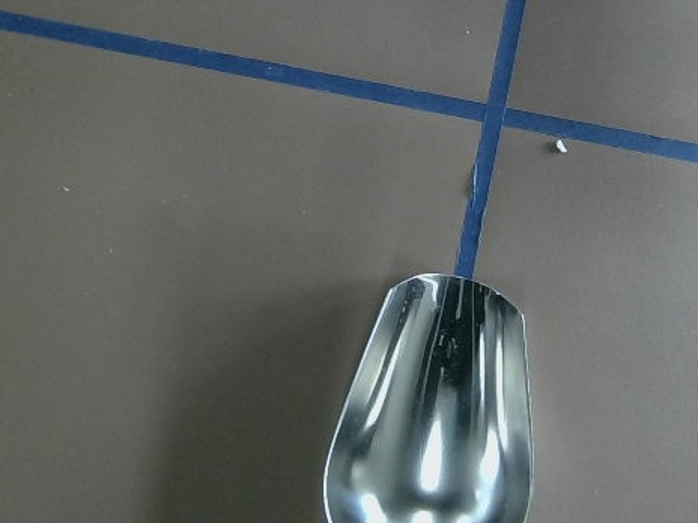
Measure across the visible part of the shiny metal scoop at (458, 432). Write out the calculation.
True span ≈ 9.6 cm
Endpoints: (336, 432), (530, 432)
Span in the image = 530 − 336 = 194 px
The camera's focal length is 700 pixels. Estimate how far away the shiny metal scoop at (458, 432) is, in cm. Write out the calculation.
Distance = focal length × true span / span in the image = 700 × 9.6 / 194 = 34.6 cm
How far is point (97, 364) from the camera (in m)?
0.363
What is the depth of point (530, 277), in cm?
36.9
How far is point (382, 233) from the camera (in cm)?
36.9
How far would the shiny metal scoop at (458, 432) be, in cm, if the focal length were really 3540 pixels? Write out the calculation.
Distance = focal length × true span / span in the image = 3540 × 9.6 / 194 = 175.2 cm
